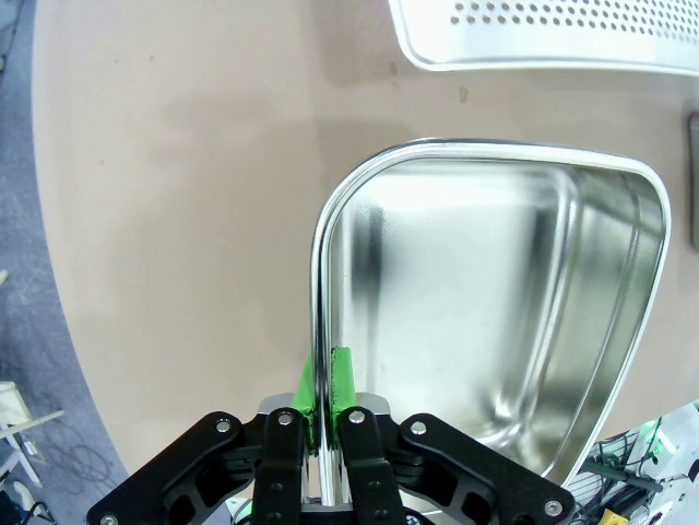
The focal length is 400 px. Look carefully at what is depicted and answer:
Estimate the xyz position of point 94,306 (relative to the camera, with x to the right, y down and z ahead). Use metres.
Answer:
(-0.226, 0.033, 0.315)

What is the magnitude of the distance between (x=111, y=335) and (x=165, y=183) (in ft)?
0.505

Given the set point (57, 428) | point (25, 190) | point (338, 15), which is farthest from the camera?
point (57, 428)

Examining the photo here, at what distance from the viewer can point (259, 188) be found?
29.3 centimetres

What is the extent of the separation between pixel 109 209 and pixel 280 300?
6.48 inches

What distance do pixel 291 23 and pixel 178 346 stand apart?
28.4 cm

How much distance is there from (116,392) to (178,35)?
0.333 meters

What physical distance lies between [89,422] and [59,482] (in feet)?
2.203

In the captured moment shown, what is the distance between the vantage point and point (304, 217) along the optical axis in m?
0.302

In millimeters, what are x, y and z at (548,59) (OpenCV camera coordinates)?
(174, -176, 267)

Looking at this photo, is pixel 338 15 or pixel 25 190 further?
pixel 25 190

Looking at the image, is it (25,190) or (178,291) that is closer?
(178,291)

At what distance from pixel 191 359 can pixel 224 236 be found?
11.9 cm

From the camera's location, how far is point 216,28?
0.827ft

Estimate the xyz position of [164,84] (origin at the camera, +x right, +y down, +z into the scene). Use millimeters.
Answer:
(-137, -143, 263)

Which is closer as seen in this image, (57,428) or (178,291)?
(178,291)

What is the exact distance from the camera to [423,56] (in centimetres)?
26.5

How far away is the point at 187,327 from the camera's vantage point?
325 mm

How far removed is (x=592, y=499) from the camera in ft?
2.160

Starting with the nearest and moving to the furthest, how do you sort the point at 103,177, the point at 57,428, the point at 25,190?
1. the point at 103,177
2. the point at 25,190
3. the point at 57,428

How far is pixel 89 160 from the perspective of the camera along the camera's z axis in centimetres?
27.5

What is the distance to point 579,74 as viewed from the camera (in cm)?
27.2

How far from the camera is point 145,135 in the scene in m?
0.274
